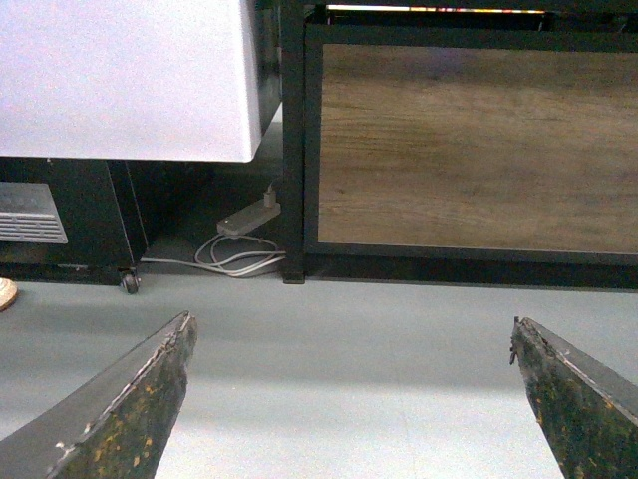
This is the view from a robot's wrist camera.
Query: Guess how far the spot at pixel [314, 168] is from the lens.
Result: I'd estimate 31.0 in.
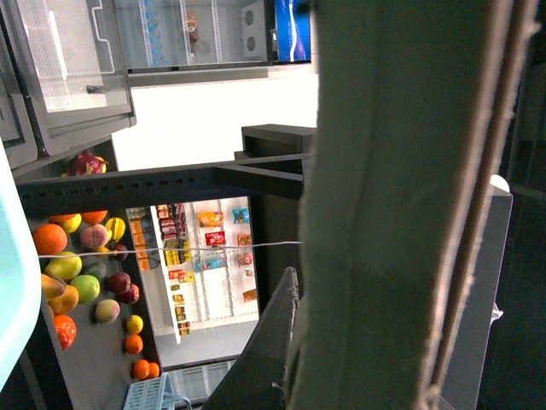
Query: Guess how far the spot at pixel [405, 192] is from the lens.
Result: I'd estimate 3.2 in.
